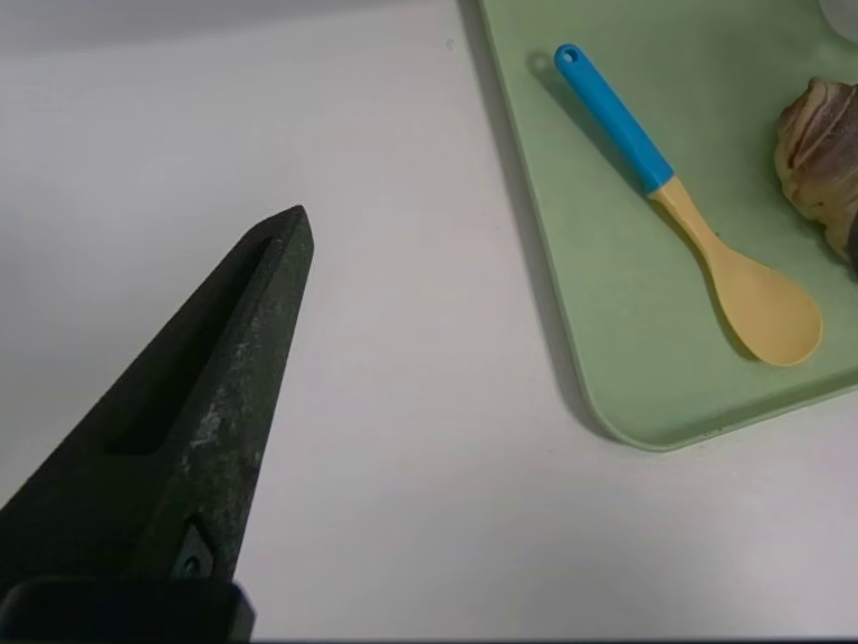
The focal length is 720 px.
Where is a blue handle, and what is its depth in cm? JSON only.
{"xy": [583, 77], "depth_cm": 32.6}
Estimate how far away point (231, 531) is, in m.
0.087
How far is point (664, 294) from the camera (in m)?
0.335
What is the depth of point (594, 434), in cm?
31.7
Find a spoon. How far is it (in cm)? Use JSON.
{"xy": [768, 306], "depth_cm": 34.0}
